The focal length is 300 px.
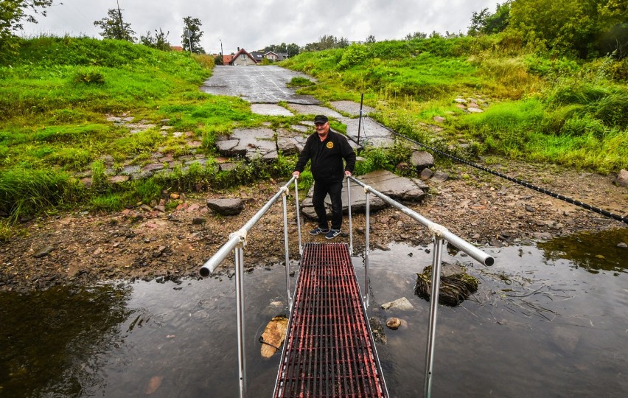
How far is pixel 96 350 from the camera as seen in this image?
9.85 feet

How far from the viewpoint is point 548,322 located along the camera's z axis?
10.6ft

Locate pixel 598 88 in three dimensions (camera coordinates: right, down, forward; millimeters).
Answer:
(8386, -3252, 8961)

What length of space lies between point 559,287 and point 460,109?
26.1 ft

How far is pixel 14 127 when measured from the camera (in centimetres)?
749

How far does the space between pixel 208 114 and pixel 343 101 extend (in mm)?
5424

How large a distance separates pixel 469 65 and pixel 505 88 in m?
3.83

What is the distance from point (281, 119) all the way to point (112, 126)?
4.56m

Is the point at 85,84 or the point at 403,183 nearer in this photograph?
the point at 403,183

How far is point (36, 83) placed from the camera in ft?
32.3

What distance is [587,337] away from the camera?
9.97 feet

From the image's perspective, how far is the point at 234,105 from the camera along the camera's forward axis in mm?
10570

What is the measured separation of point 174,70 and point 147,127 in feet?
34.0

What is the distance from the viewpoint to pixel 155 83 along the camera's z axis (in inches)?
507

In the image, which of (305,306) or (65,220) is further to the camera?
(65,220)

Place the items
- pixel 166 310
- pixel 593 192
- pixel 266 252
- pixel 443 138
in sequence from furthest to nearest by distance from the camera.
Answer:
pixel 443 138 → pixel 593 192 → pixel 266 252 → pixel 166 310

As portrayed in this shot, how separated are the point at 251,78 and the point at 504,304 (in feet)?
59.2

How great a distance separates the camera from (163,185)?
5910 millimetres

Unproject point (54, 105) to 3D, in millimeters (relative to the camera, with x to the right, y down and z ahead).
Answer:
(-7593, -2733, 8898)

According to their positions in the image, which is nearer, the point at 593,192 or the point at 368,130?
the point at 593,192

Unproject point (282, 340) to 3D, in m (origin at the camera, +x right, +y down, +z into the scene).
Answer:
(-0.32, 1.45, 3.11)

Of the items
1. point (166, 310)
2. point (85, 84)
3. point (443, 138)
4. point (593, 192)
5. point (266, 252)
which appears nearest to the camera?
point (166, 310)

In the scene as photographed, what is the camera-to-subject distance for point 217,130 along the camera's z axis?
7.86 m
